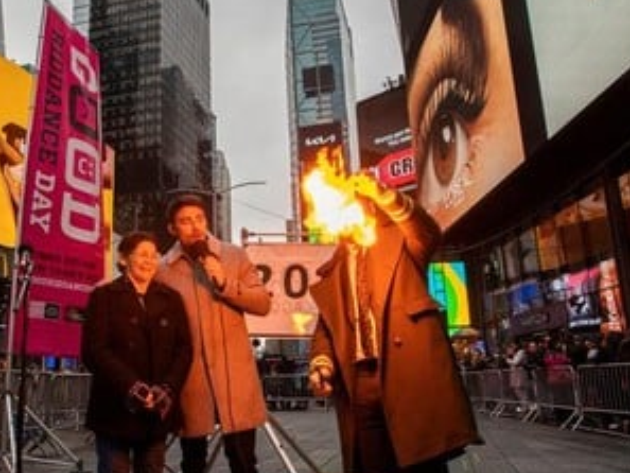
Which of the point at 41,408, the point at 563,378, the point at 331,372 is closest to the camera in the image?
the point at 331,372

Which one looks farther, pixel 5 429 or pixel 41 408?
pixel 41 408

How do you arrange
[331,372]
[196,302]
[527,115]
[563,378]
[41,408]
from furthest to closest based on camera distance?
[527,115] > [563,378] > [41,408] > [196,302] > [331,372]

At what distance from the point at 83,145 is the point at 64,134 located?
0.28 metres

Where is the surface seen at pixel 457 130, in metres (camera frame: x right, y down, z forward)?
(5.68, -4.24, 24.69)

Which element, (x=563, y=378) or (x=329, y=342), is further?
(x=563, y=378)

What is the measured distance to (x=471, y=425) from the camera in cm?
247

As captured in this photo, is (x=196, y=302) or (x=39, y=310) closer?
(x=196, y=302)

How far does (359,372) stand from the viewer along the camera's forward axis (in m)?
2.65

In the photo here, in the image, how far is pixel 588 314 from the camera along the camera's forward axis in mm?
19189

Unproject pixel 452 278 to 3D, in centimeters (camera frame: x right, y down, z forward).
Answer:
(715, 239, 3135)

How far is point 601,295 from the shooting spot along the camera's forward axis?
60.7 ft

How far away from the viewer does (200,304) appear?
3.37 m

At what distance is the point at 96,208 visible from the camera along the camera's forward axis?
6835 mm

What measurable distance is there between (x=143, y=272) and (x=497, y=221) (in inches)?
976

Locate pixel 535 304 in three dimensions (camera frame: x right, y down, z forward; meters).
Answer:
(8.30, 2.70, 22.80)

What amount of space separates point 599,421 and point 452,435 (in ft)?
37.2

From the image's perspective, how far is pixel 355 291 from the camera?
110 inches

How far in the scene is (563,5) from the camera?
628 inches

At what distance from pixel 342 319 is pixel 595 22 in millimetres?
14489

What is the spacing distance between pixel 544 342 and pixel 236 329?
50.4 ft

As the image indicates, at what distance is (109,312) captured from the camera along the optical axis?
122 inches

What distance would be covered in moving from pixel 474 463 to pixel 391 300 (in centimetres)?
590
